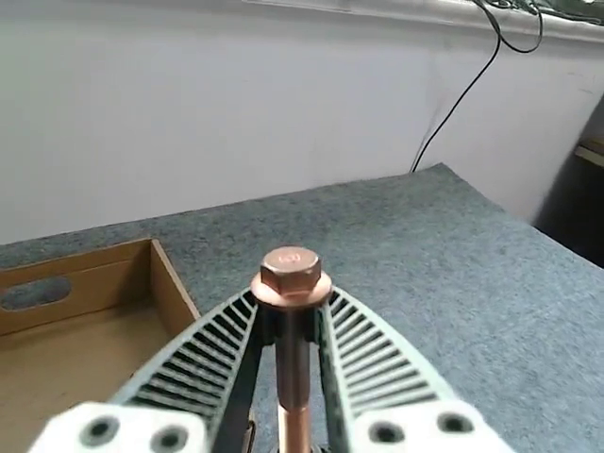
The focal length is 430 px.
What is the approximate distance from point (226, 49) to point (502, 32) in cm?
51.2

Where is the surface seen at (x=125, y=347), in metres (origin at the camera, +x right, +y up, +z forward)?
(-0.159, -0.110, 0.384)

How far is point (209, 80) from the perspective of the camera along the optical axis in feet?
1.771

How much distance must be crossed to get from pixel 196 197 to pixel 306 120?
201 millimetres

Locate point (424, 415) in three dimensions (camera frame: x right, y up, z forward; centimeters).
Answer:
(2.1, -3.3, 7.4)

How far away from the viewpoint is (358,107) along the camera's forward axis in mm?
686

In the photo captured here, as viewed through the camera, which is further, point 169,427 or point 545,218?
point 545,218

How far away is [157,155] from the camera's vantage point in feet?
1.814

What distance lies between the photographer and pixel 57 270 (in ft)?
1.269

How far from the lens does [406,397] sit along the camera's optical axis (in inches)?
3.21

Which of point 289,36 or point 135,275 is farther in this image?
point 289,36

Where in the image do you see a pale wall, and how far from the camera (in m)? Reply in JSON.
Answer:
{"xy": [237, 113], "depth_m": 0.583}

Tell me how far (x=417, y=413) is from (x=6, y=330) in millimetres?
421

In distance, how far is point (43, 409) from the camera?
0.324 meters

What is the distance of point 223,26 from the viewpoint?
51.3 cm

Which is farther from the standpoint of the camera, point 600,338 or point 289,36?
point 289,36

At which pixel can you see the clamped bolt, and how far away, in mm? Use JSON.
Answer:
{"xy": [291, 274], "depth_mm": 116}

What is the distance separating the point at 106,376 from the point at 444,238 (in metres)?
0.463

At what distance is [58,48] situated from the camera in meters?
0.440
